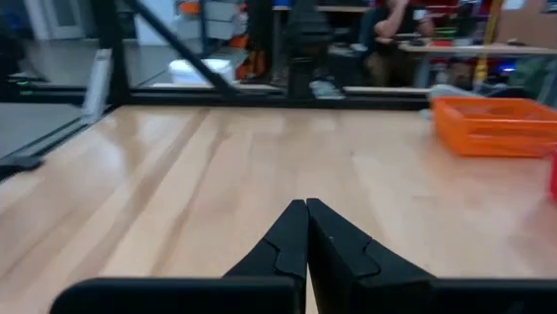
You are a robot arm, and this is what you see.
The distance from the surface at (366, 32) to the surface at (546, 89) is 160 centimeters.
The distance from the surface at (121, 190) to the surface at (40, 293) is 14 centimeters.
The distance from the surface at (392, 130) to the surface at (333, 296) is 50 centimeters.
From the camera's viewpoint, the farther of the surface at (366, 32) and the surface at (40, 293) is the surface at (366, 32).
